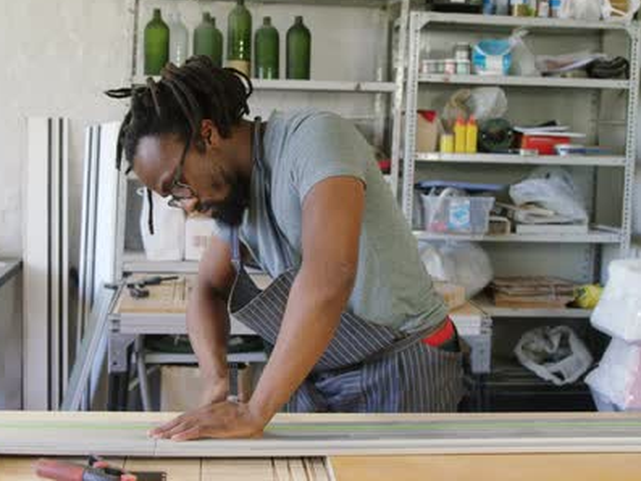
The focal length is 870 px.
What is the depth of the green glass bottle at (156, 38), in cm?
345.9
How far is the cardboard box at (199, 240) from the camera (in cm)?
348.0
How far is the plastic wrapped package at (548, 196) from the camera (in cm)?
363.7
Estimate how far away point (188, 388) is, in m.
3.09
